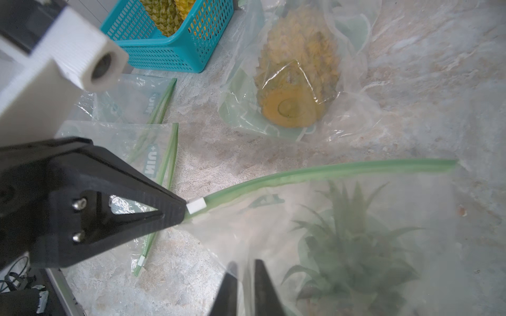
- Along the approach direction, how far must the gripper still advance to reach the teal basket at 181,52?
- approx. 359 millimetres
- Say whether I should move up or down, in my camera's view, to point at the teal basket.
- up
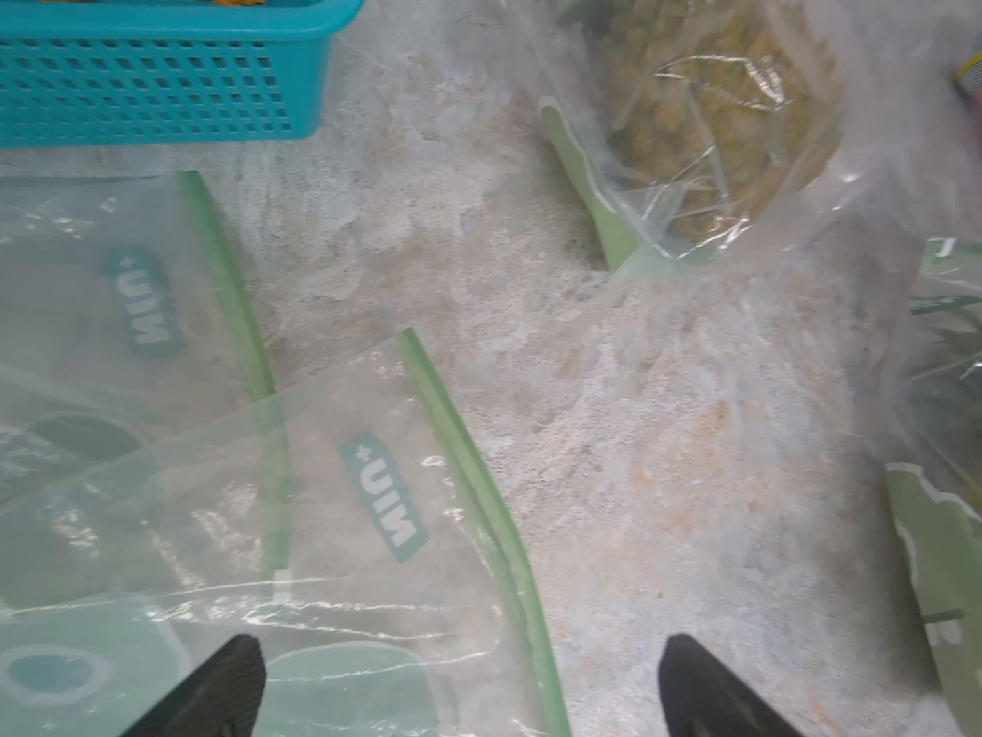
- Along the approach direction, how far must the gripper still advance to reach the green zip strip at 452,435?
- approx. 165 millimetres
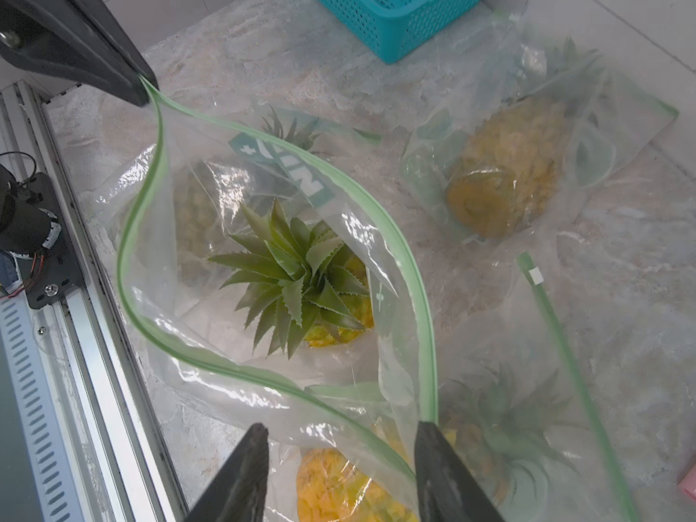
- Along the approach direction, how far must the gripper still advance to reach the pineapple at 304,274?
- approx. 133 millimetres
